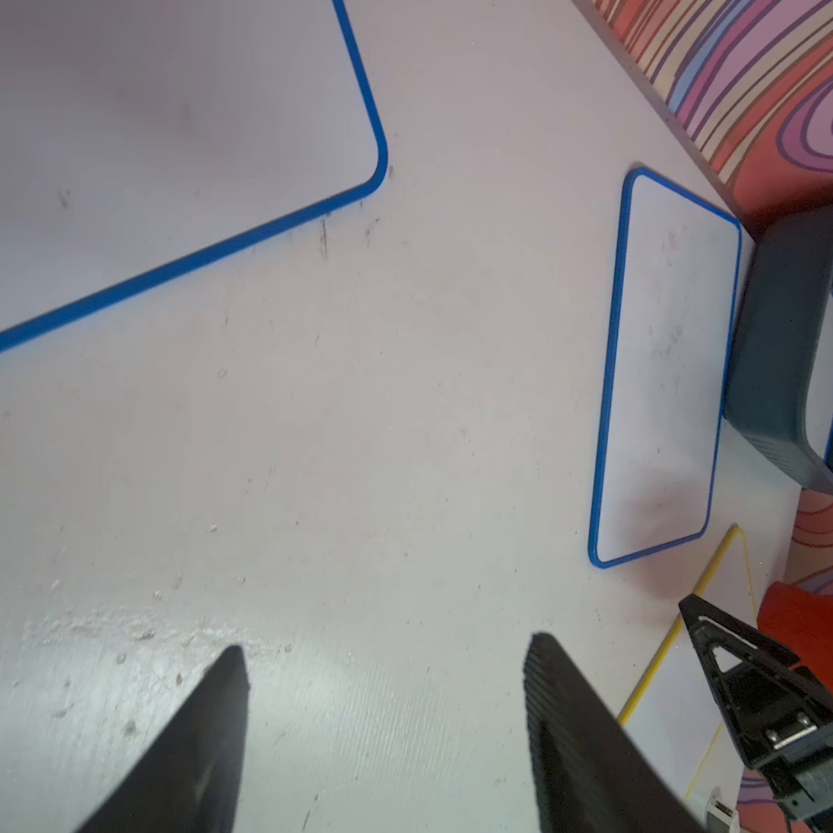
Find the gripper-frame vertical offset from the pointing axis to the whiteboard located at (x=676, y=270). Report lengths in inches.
Up: 0.2 inches
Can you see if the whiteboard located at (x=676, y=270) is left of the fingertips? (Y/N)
N
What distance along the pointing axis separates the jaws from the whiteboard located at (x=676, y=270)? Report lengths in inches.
13.9 inches
